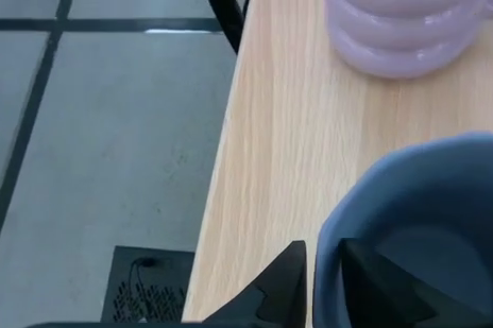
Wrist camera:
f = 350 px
### Distance the end effector must still advance to come level with the purple mug near (398, 37)? (Unit: millimetres)
90 millimetres

### pointing at the purple mug near (398, 37): required horizontal and vertical move
(Unit: millimetres)
43 millimetres right, 71 millimetres up

